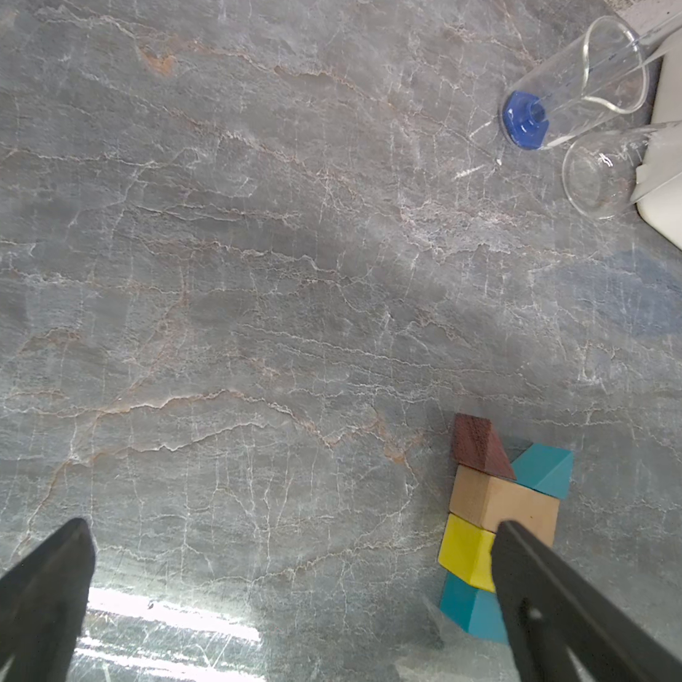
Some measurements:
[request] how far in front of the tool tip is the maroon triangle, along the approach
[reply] 0.124m more.
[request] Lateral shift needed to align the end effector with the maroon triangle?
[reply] From here, 0.117m right.
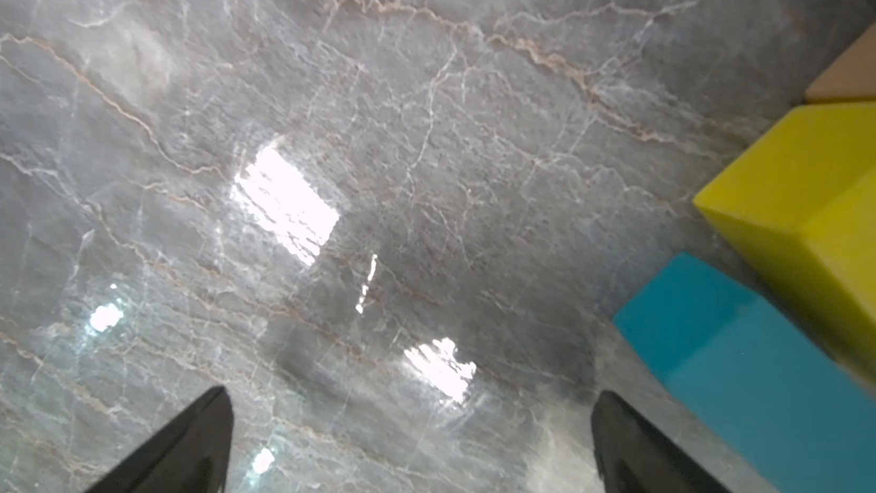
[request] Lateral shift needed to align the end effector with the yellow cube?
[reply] From here, 0.071m right.
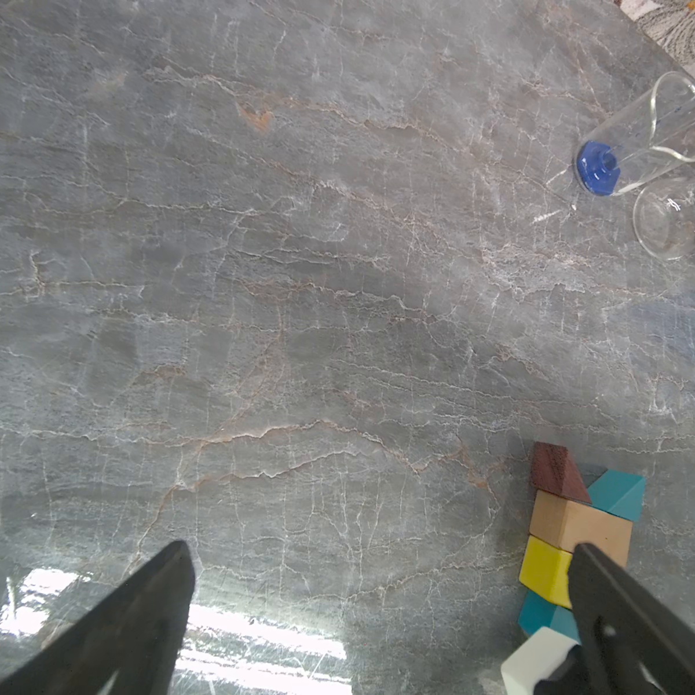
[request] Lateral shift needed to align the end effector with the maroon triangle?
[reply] From here, 0.119m right.
